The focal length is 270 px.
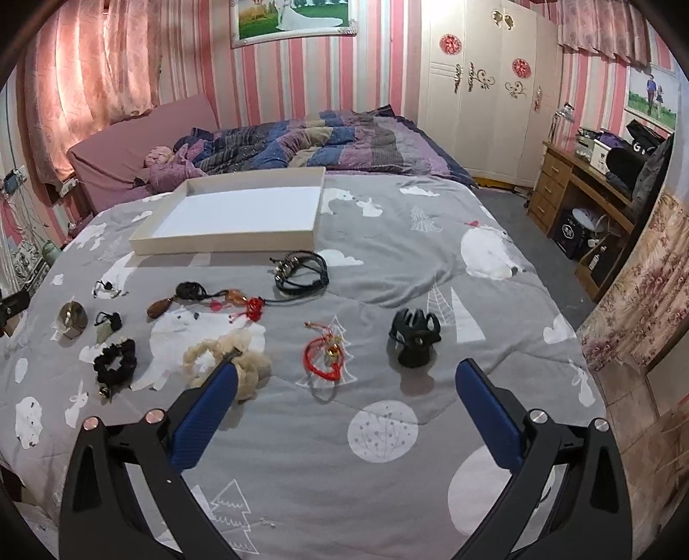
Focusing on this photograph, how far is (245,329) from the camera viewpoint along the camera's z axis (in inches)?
10.40

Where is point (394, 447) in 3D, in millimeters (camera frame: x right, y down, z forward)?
(40, 132, 181)

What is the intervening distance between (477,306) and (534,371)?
0.11 m

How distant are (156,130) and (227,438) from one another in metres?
2.44

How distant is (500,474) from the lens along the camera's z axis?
15.1 cm

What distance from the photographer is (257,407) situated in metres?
0.20

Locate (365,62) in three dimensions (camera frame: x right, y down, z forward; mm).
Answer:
(217, -2312, 2061)

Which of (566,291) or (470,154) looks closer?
(566,291)

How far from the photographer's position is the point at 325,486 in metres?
0.16

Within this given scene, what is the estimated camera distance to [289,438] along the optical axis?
187 mm

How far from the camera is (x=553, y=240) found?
5.703 feet

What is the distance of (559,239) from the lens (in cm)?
165.6

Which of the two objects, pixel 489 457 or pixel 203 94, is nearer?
pixel 489 457

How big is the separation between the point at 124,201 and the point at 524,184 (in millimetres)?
3603

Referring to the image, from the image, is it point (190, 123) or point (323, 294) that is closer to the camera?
point (323, 294)

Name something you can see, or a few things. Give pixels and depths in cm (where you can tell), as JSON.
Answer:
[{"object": "cream scrunchie", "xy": [222, 350], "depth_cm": 22.6}, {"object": "red cord bracelet", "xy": [325, 356]}, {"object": "empty white box tray", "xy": [224, 248], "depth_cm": 35.0}, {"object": "rumpled quilt", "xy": [302, 142], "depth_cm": 132.7}, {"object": "black cord bracelet", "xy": [302, 274]}, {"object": "wooden desk", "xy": [581, 190]}]

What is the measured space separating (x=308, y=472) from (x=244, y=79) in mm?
3272

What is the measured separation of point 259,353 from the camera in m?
0.24
